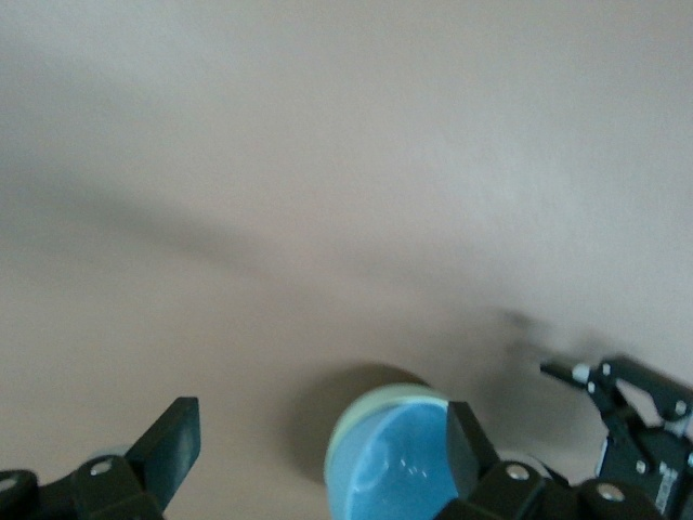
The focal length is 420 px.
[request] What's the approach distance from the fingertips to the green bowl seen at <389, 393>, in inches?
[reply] 6.7 inches
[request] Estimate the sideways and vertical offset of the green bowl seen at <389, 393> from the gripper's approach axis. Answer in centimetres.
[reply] right: 4.2 centimetres; down: 5.7 centimetres
